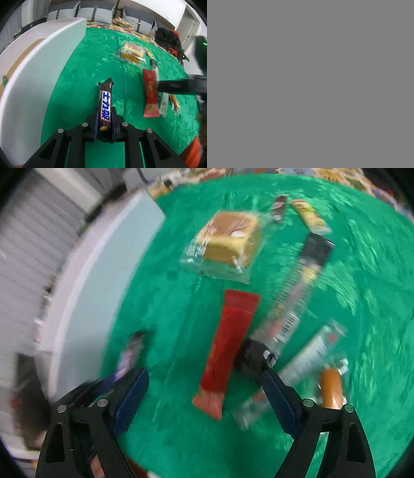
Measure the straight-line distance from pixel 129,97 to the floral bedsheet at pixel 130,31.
~1.137 m
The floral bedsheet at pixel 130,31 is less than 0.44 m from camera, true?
No
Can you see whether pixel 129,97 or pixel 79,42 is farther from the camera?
Pixel 79,42
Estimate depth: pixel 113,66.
~0.228 m
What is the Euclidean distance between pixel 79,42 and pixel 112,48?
~0.139 m
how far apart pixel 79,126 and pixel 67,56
~0.196 m
